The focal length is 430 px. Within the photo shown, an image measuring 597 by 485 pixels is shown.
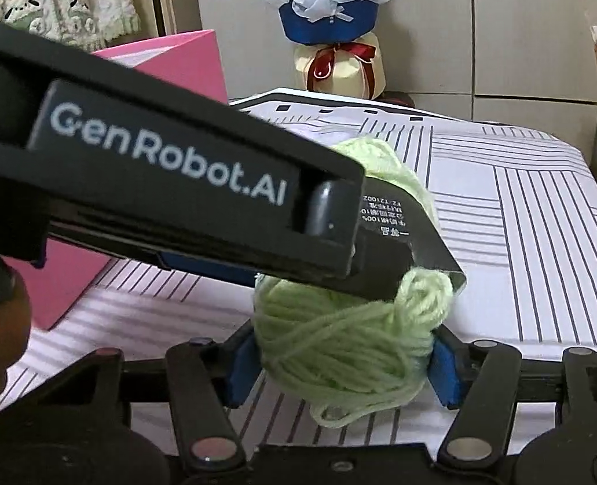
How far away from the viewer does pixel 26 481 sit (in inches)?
1.73

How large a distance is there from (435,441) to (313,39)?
773 mm

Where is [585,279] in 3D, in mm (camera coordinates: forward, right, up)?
(208, 164, -23)

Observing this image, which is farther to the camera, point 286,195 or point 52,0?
point 52,0

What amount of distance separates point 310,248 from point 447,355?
6.2 cm

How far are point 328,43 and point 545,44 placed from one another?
53.7 cm

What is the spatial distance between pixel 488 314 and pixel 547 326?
0.105 ft

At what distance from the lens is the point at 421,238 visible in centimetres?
13.5

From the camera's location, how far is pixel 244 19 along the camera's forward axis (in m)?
1.003

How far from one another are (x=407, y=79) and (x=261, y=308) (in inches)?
39.39

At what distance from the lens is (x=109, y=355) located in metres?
0.088

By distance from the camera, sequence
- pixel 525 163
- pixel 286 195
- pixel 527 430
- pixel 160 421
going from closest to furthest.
pixel 286 195
pixel 527 430
pixel 160 421
pixel 525 163

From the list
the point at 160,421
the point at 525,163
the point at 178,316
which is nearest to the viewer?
the point at 160,421

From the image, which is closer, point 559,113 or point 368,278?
point 368,278

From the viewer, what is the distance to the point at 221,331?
0.215 meters

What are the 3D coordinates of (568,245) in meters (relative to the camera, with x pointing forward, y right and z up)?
(0.237, 0.172, -0.003)

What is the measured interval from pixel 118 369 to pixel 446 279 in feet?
0.300

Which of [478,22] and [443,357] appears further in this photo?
[478,22]

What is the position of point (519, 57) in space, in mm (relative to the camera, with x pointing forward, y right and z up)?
(864, 520, 445)

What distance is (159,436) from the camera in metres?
0.158

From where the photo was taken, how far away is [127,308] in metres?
0.237

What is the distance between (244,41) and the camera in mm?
1036

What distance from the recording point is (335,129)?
0.414 m
